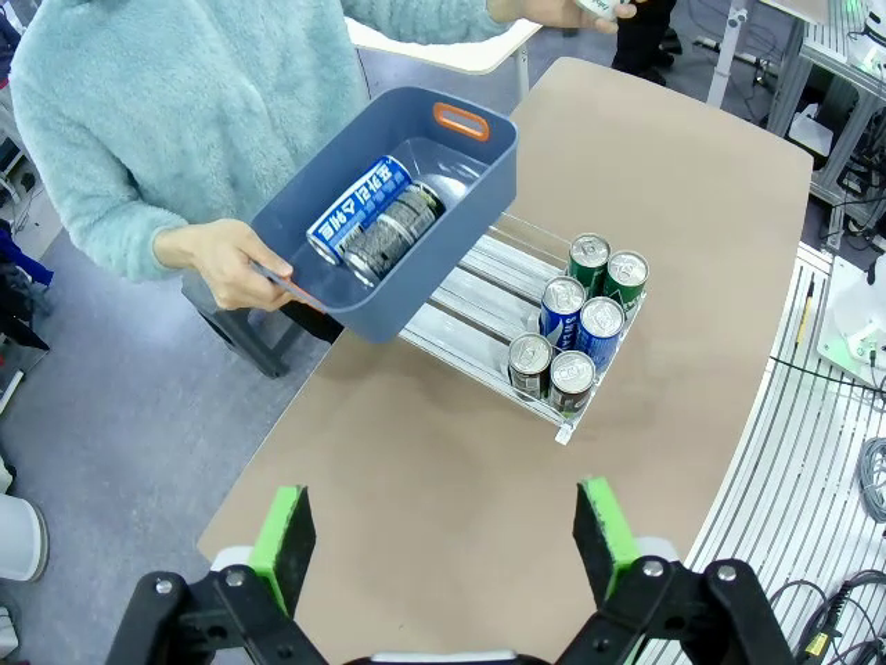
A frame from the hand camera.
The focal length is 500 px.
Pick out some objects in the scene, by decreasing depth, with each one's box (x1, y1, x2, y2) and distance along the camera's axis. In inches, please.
1. white can rack: [400, 215, 608, 445]; 28.9 in
2. green can: [568, 233, 611, 298]; 23.3 in
3. green can: [604, 251, 649, 313]; 22.5 in
4. blue can: [539, 276, 586, 351]; 22.5 in
5. black can: [508, 334, 554, 399]; 22.3 in
6. blue can: [307, 155, 413, 265]; 22.0 in
7. blue can: [577, 296, 626, 373]; 21.8 in
8. black can: [550, 351, 595, 416]; 21.7 in
9. black can: [345, 183, 446, 287]; 21.2 in

